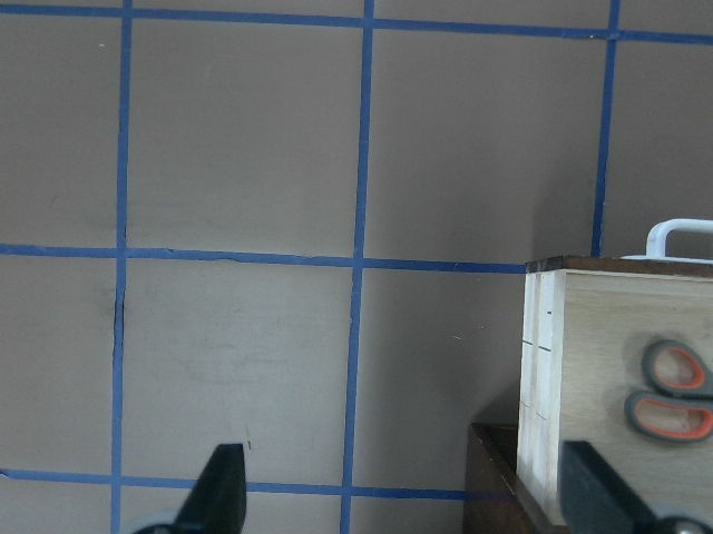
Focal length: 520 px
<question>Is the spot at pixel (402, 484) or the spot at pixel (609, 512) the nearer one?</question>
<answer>spot at pixel (609, 512)</answer>
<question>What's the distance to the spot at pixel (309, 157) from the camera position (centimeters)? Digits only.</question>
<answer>52.5</answer>
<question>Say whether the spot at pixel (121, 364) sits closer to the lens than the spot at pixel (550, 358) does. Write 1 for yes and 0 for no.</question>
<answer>0</answer>
